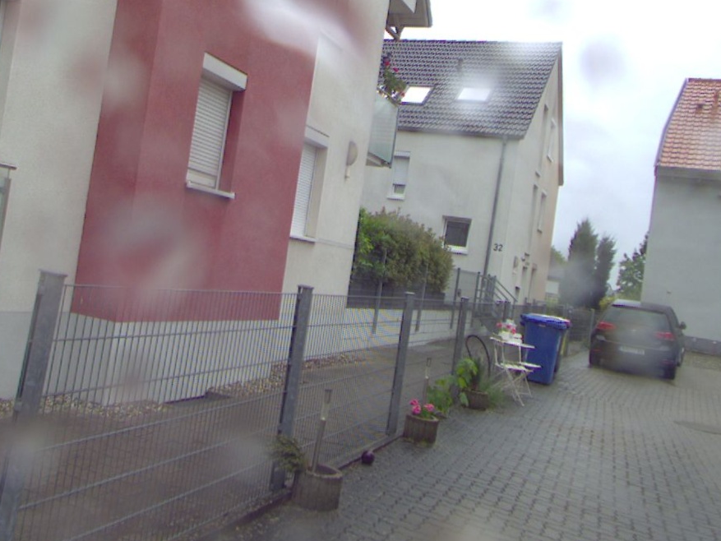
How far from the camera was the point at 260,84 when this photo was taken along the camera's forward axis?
8.71 metres

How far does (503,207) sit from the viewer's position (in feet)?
83.9

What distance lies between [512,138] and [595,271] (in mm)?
12991

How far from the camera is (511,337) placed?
37.6ft

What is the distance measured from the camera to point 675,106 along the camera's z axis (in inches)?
1239

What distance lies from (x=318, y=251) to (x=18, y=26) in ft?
21.9

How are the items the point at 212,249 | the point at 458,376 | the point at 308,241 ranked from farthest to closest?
the point at 308,241 > the point at 458,376 > the point at 212,249

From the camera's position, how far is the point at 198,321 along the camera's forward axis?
27.0 feet

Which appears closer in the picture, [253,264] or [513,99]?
[253,264]

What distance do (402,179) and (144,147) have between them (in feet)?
66.5

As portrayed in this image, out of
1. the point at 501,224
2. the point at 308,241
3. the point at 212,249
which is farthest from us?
the point at 501,224

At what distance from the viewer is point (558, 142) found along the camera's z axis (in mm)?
33054

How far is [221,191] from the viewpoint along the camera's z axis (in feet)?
28.1

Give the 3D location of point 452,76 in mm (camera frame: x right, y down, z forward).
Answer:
(3230, -6697, 29238)

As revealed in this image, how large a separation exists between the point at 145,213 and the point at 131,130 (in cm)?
73

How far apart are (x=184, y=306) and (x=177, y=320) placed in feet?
0.59

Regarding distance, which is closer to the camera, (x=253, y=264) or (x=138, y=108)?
(x=138, y=108)

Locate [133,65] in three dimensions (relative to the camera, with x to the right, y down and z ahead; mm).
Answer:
(-2027, -1759, 6998)

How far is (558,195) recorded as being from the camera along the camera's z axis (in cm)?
3468

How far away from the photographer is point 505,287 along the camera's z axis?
86.1ft

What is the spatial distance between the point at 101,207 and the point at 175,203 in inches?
29.0

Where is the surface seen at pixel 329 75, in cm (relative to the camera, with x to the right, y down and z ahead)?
(-46, -273, 1169)
